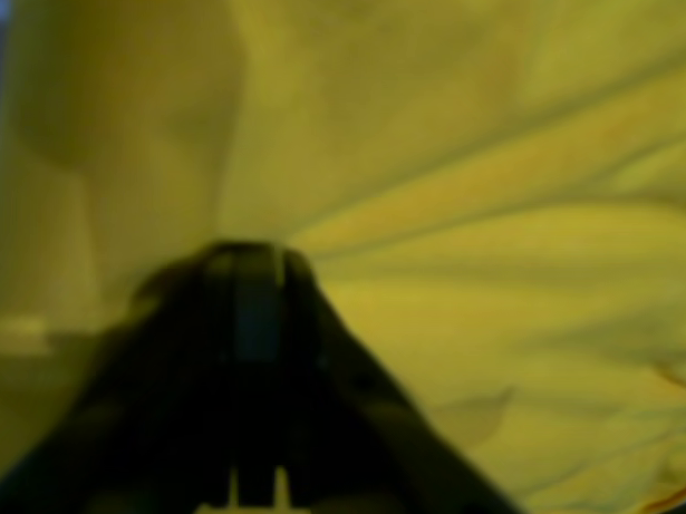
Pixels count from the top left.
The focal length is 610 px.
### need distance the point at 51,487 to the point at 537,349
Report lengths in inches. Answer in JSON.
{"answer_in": 6.2}

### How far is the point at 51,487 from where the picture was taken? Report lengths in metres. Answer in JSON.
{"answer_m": 0.058}

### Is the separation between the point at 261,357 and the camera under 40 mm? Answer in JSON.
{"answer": false}

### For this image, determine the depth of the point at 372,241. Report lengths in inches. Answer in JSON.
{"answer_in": 5.2}

